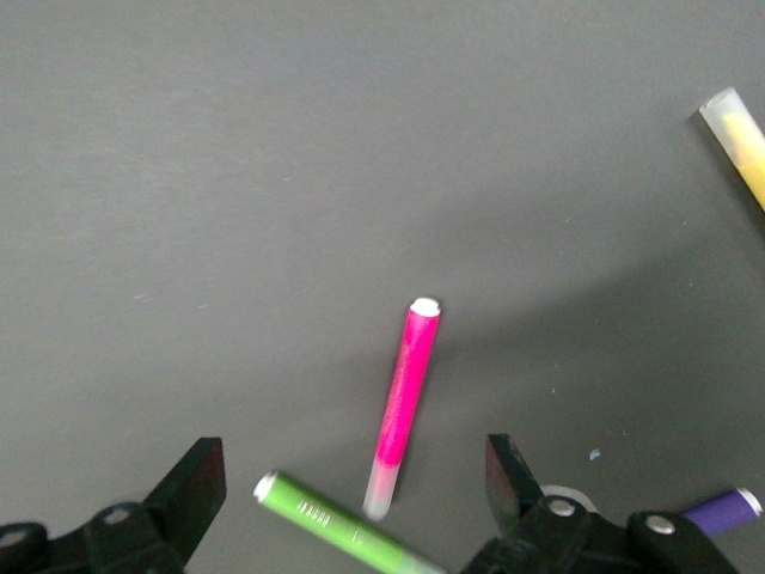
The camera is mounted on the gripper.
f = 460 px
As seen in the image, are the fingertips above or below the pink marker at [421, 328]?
below
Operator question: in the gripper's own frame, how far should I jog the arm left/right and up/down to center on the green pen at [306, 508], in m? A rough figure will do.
0.04 m left; 0.07 m down
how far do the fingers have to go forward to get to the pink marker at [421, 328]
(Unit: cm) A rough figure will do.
about 8 cm
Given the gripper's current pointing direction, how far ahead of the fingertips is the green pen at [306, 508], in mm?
about 97 mm
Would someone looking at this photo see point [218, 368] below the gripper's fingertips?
no
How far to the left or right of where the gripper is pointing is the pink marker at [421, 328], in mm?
28 mm right
